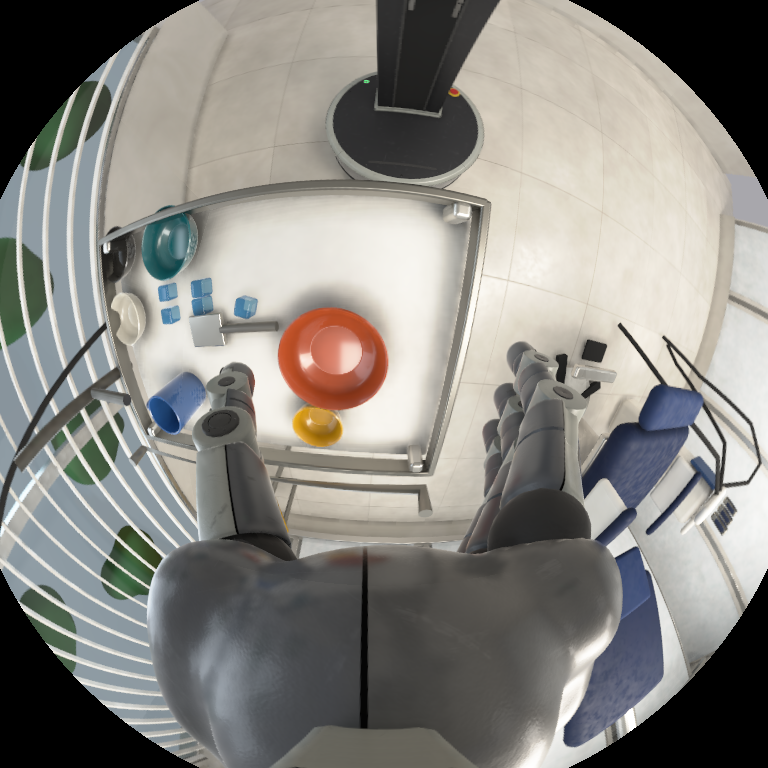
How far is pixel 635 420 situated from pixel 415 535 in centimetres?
209.9

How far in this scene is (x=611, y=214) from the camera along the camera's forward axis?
0.86m

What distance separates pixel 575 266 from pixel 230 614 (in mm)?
1655

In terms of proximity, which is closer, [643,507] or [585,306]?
[585,306]

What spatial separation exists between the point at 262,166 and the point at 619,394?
283.0 cm

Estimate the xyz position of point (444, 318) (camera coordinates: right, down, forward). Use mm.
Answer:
(87, -94, 354)

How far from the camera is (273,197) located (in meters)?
0.24

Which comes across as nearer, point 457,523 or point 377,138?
point 377,138

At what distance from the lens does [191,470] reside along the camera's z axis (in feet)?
4.01

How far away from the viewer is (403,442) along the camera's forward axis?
0.47m

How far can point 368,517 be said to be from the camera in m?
2.05

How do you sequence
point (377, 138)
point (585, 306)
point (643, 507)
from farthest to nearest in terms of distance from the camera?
1. point (643, 507)
2. point (585, 306)
3. point (377, 138)

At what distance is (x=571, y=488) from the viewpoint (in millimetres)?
45

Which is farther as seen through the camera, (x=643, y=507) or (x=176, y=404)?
(x=643, y=507)

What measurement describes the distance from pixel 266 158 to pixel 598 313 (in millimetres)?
2044

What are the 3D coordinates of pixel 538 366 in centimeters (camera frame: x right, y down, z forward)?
(7.5, -0.8, 10.9)

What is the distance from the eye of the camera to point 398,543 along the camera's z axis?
6.070 feet

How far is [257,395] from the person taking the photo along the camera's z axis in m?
0.41

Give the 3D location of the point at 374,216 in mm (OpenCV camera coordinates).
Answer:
(-12, -217, 284)

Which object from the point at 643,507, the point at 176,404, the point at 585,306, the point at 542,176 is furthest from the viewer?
the point at 643,507

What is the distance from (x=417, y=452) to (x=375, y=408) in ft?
0.37

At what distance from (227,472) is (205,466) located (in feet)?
0.04

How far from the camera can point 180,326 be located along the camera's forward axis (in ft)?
1.12
